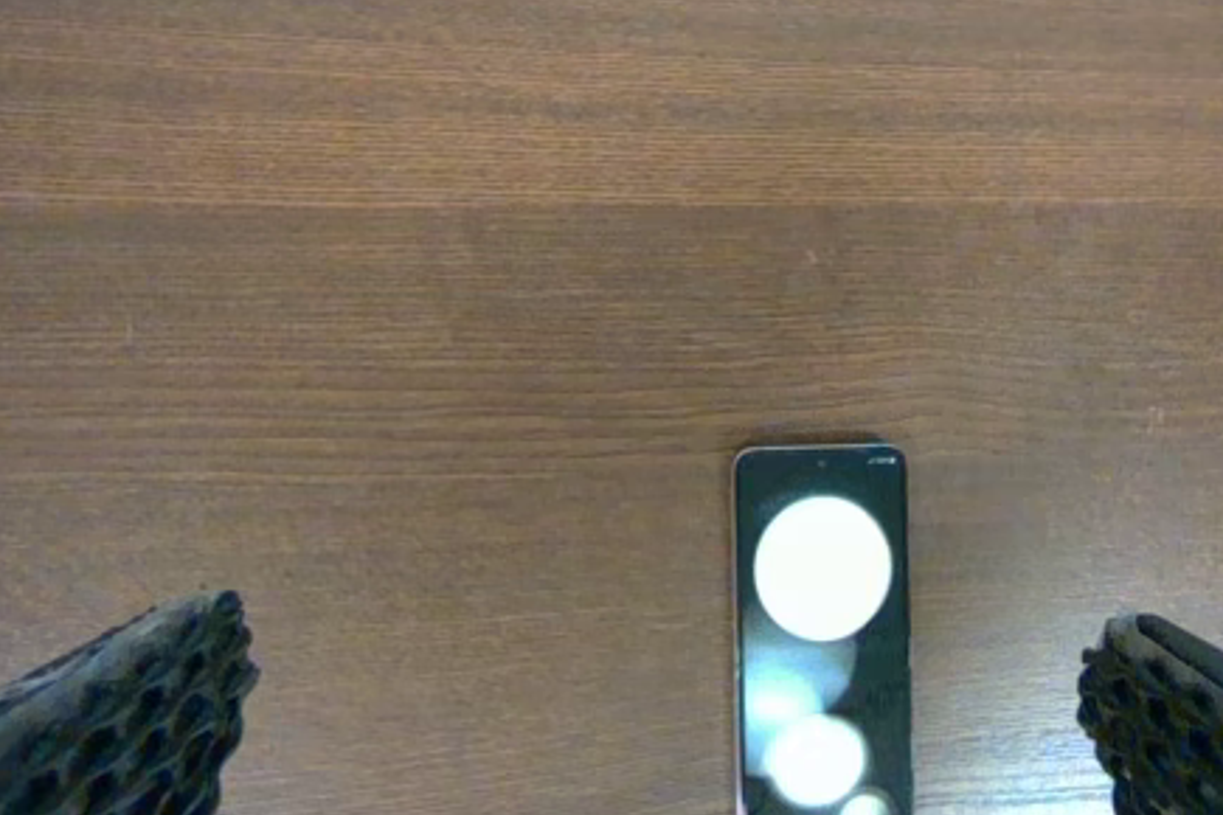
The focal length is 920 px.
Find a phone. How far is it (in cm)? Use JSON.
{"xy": [819, 496], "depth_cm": 36.4}
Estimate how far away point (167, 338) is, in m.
0.334
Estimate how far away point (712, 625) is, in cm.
35.9
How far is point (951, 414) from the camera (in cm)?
38.3
